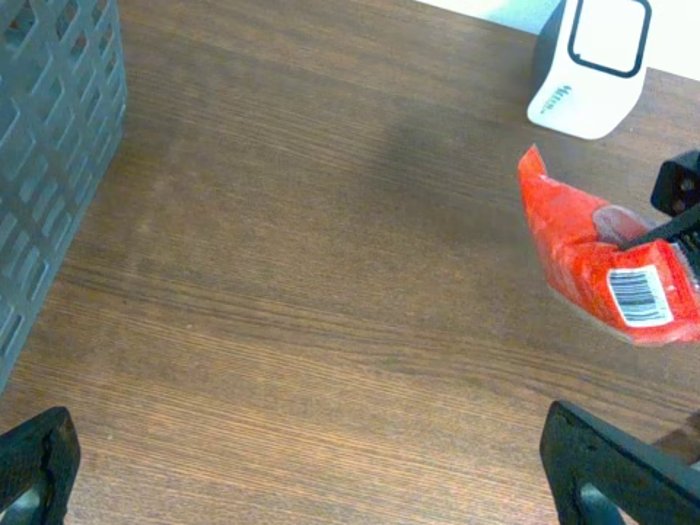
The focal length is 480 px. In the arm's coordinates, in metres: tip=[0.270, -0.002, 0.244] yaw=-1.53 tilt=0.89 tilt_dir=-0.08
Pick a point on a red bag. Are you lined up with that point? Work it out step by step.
Red bag: at (635, 286)
Going straight down, the gripper lands at: (255, 464)
Gap right in the image ~ 0.192 m
Gap up in the image ~ 0.086 m
Image right, in the arm's axes = (cos(yaw), sin(yaw)) = (cos(-1.53), sin(-1.53)) = (0.041, -0.999)
Image up, in the arm's axes = (-sin(yaw), cos(yaw)) = (0.999, 0.041)
Move = gap right * image right + gap up * image up = 0.192 * (0.041, -0.999) + 0.086 * (0.999, 0.041) = (0.094, -0.188) m
Target = tip + move = (0.270, -0.002) + (0.094, -0.188) = (0.364, -0.190) m
Length of the move = sqrt(0.094**2 + (-0.188)**2) = 0.210 m
Lined up (within 0.02 m)? 0.210 >= 0.02, so no
